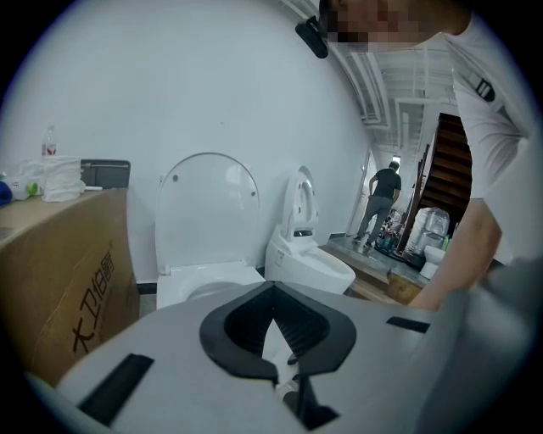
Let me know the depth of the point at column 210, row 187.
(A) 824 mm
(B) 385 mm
B

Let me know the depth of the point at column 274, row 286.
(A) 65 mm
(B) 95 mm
B

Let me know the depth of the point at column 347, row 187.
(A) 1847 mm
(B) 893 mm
A

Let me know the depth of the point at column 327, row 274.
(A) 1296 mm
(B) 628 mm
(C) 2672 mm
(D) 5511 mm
B

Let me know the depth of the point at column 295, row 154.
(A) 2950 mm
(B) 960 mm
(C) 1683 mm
B

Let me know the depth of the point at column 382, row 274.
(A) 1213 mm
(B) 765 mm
A

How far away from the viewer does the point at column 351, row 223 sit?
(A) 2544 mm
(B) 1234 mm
A

